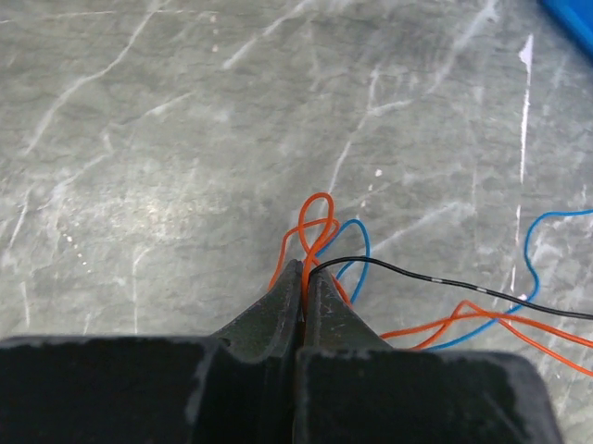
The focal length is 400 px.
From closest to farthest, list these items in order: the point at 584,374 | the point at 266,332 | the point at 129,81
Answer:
1. the point at 266,332
2. the point at 129,81
3. the point at 584,374

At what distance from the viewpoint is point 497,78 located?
0.817ft

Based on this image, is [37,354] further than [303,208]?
No

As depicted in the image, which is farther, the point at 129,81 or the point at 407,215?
the point at 407,215

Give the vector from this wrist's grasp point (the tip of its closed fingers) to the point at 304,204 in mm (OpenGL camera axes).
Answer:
(-1, 28, -73)

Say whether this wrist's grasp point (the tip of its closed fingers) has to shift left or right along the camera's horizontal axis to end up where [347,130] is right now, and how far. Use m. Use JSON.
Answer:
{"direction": "right", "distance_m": 0.024}

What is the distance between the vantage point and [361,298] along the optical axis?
22.7 cm

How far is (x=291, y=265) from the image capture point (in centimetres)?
13.7

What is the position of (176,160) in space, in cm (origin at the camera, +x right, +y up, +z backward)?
(-6.1, 3.1, -21.0)

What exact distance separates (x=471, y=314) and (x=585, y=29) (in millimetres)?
193

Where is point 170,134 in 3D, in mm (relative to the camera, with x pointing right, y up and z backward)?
(-64, 45, -209)

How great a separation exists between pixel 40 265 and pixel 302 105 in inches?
6.02

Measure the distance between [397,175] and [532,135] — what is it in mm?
103

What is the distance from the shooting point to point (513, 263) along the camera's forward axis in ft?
0.814

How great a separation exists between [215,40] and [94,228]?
114mm

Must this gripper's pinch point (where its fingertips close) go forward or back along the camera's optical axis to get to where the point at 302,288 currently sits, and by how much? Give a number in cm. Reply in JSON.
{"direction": "back", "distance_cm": 3.3}

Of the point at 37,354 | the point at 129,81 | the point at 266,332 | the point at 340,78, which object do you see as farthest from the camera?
the point at 340,78

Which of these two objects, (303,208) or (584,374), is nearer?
(303,208)

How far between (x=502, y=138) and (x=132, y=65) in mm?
221

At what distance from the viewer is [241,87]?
0.712ft

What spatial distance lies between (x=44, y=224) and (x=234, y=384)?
19.0 cm

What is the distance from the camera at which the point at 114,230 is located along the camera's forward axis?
0.203 metres

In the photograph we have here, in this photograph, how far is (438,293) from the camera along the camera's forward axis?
0.237 metres

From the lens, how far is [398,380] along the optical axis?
0.104ft

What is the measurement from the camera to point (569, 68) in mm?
261

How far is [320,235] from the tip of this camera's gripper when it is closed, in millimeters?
75

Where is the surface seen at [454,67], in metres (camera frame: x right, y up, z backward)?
(0.099, 0.097, -0.243)
